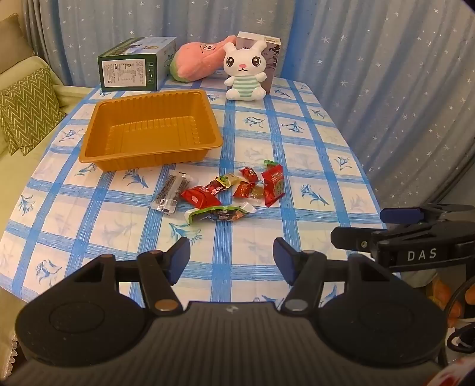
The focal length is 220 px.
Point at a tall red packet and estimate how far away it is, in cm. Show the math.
Pixel: (274, 183)
Opposite edges: (272, 167), (275, 201)
Size in the image = sqrt((275 - 272)**2 + (201 - 167)**2) = 34 px
Physical size ~ 6.3 cm
Depth = focal length * physical size / size in the image = 220 * 6.3 / 34 = 40.8 cm
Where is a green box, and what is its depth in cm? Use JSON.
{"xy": [137, 64], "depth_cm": 53.9}
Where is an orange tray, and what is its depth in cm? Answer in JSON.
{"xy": [144, 130], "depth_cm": 48.4}
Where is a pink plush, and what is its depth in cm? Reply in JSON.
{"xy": [195, 61], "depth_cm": 59.6}
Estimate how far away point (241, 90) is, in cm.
59.0
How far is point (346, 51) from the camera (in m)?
0.647
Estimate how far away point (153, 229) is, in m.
0.340
